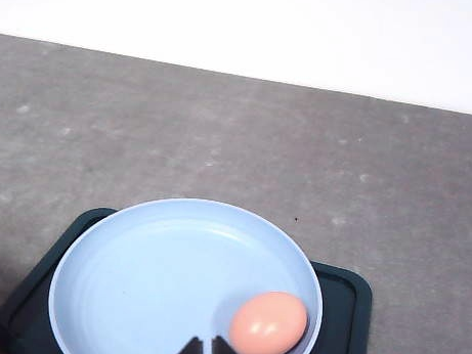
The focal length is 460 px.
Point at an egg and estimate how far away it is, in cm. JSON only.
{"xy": [268, 323], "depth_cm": 31.0}
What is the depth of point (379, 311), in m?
0.373
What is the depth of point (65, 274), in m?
0.348
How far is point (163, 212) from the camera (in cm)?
40.8
